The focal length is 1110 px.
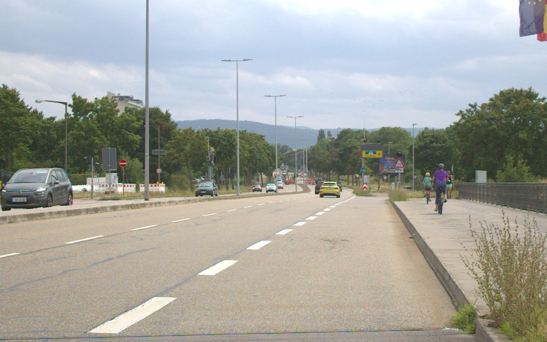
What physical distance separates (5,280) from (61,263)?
2821mm

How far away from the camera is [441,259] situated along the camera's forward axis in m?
19.1

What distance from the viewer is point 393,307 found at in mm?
12551

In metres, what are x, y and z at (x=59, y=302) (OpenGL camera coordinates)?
(-2.35, -1.43, -12.10)

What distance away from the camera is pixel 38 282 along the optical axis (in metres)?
14.4

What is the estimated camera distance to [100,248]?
20966 millimetres

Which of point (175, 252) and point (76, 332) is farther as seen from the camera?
point (175, 252)

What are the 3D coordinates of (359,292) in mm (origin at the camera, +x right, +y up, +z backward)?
(1099, -1546, -14144)

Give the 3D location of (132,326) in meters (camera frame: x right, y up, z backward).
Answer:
(-1.35, -1.47, -10.54)

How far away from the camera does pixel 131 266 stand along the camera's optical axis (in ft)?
56.0

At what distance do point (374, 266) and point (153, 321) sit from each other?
8.04 meters

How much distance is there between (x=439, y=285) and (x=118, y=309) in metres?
5.35

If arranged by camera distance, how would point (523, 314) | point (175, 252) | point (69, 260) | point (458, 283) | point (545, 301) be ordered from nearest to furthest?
point (545, 301), point (523, 314), point (458, 283), point (69, 260), point (175, 252)

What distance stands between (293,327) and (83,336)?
2156 millimetres

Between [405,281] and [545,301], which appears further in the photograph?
[405,281]

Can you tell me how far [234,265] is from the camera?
1779 cm

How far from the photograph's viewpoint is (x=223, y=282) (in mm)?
15038

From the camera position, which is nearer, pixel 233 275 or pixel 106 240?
pixel 233 275

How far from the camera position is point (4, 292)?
43.0 ft

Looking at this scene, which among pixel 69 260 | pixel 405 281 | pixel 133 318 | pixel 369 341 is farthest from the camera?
pixel 69 260

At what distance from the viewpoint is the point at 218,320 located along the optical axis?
36.9 feet

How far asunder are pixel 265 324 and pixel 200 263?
7.13m

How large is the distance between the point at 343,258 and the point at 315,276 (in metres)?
3.62
